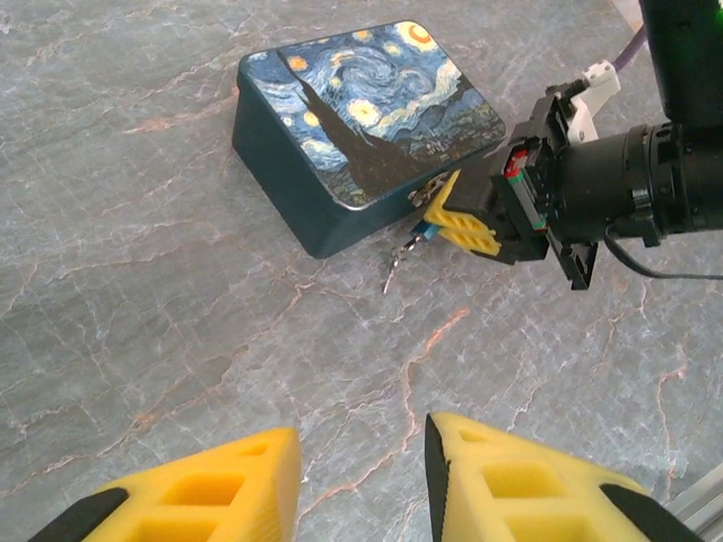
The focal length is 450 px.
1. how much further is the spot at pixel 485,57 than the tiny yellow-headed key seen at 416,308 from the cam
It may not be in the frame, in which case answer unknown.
unknown
